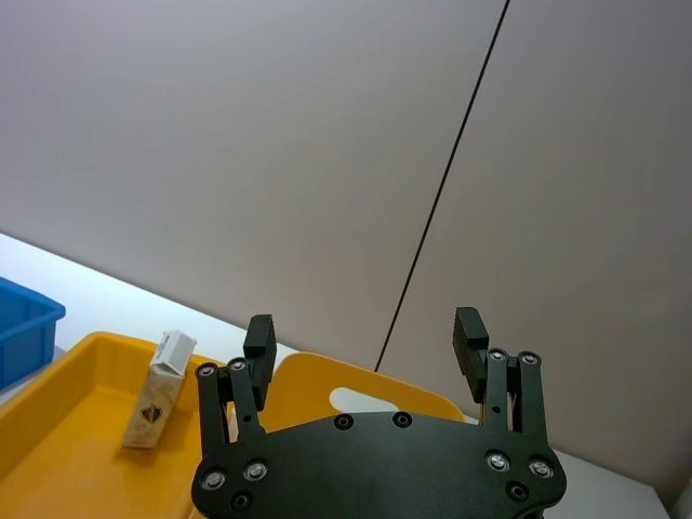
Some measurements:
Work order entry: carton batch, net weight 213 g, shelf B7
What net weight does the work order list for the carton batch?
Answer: 213 g
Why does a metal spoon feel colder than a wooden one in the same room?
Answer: Metal conducts heat away from your hand faster than wood does, so it feels colder even at the same temperature.
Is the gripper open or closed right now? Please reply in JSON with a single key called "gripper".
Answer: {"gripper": "open"}
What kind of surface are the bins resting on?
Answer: They are resting on a plain white tabletop next to a pale wall.
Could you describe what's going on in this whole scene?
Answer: A black two-fingered gripper reaches in from the bottom of the view, in front of a yellow bin on a white surface. A small beige and white carton stands in the bin, and part of a blue bin shows at the left. Behind them is a plain greyish wall crossed by a thin dark line.
the upright beige speckled carton near x=157, y=407 or the spot at pixel x=65, y=51 nearer to camera
Answer in a sentence.
Answer: In the comparison between the upright beige speckled carton near x=157, y=407 and the spot at pixel x=65, y=51, the closer to the camera is the upright beige speckled carton near x=157, y=407.
